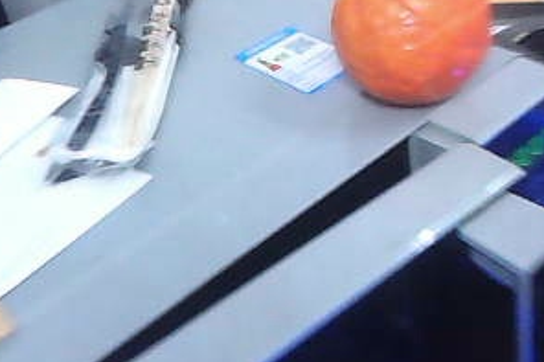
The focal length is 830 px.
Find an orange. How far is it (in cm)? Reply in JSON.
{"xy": [412, 22], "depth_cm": 36.7}
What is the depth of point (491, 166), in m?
0.364
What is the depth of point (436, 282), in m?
0.355
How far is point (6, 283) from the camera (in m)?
0.334
